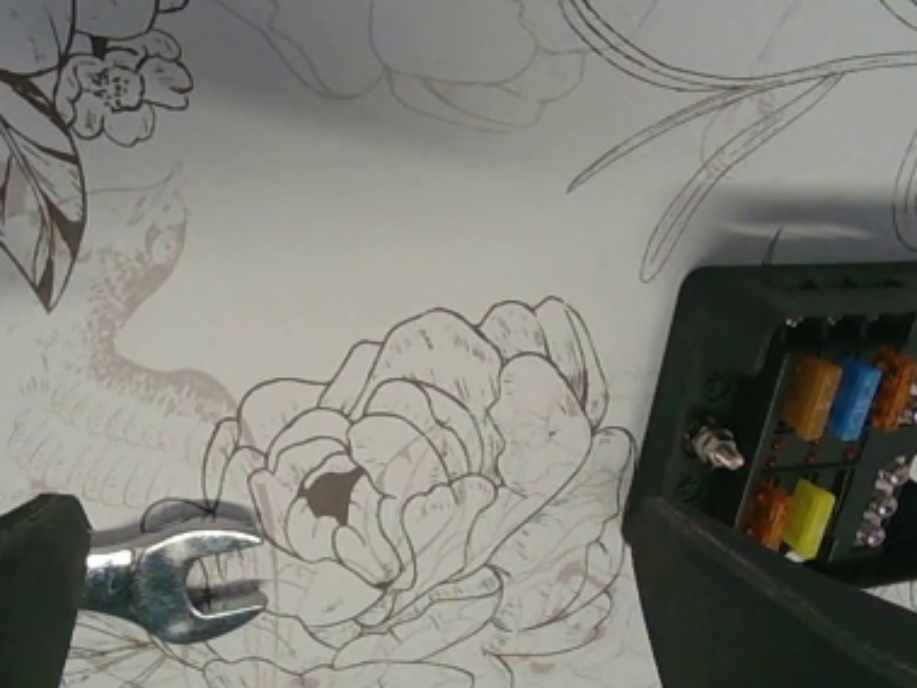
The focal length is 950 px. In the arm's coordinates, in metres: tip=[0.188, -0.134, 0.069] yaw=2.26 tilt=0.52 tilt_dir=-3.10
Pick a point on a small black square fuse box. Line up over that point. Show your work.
Small black square fuse box: pixel (806, 374)
Spot straight below the gripper: (241, 351)
Offset right in the image ~ 0.129 m
Offset up in the image ~ -0.012 m
Image right, in the arm's axes = (cos(yaw), sin(yaw)) = (cos(2.26), sin(2.26)) = (-0.636, 0.772)
Image up, in the arm's axes = (-sin(yaw), cos(yaw)) = (-0.772, -0.636)
Move = offset right * image right + offset up * image up = 0.129 * (-0.636, 0.772) + (-0.012) * (-0.772, -0.636) = (-0.073, 0.107) m
Goal = tip + move = (0.188, -0.134) + (-0.073, 0.107) = (0.115, -0.027) m
Distance to move = sqrt((-0.073)**2 + 0.107**2) = 0.130 m
Lined up before the move (within 0.02 m)? 0.130 >= 0.02, so no
